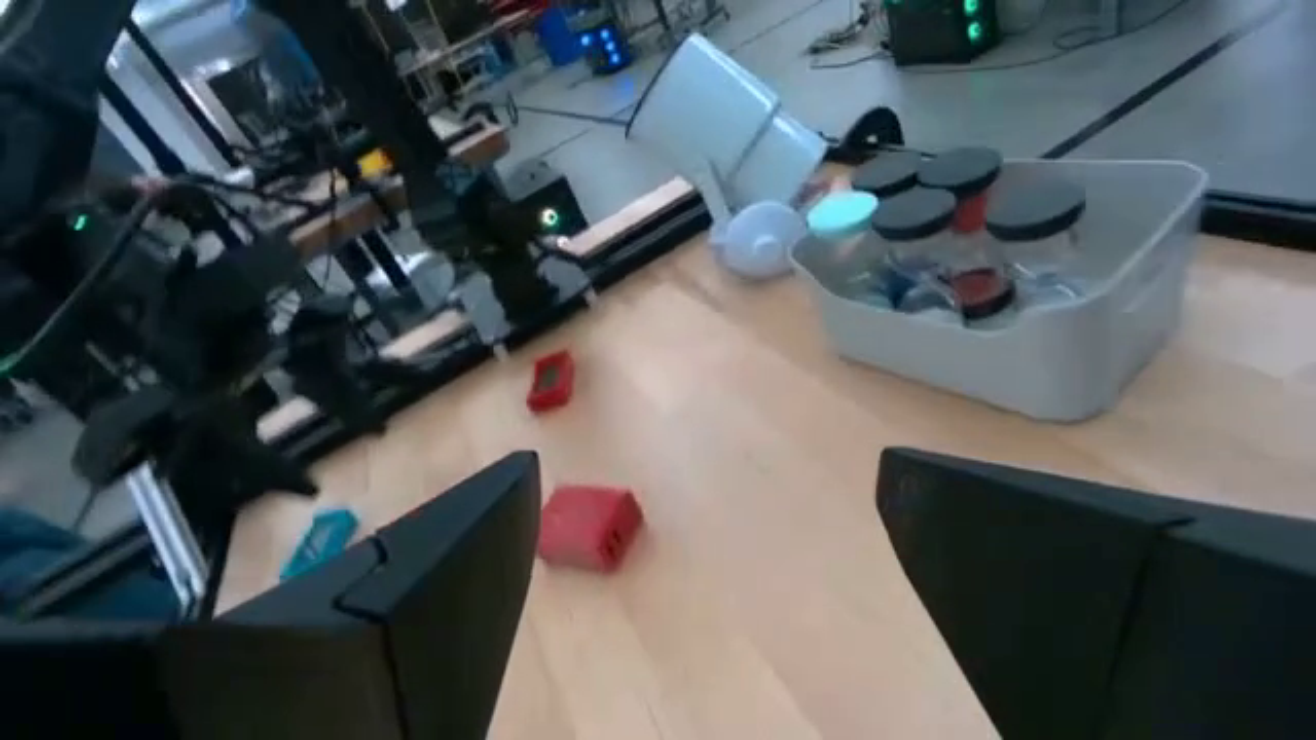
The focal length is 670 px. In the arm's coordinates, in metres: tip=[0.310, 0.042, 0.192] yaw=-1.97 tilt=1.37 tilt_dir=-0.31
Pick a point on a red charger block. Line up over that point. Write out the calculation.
Red charger block: at (591, 521)
Spot straight below the gripper: below the image
Error right in the image ≈ -0.133 m
Error up in the image ≈ 0.201 m
Image right, in the arm's axes = (cos(yaw), sin(yaw)) = (cos(-1.97), sin(-1.97)) = (-0.389, -0.921)
Image up, in the arm's axes = (-sin(yaw), cos(yaw)) = (0.921, -0.389)
Move = error right · image right + error up · image up = -0.133 · (-0.389, -0.921) + 0.201 · (0.921, -0.389) = (0.237, 0.044) m
New position = tip + move = (0.310, 0.042) + (0.237, 0.044) = (0.547, 0.086) m
Distance to move = √(0.237² + 0.044²) = 0.241 m
Lined up to begin with (within 0.02 m)? 0.241 ≥ 0.02, so no
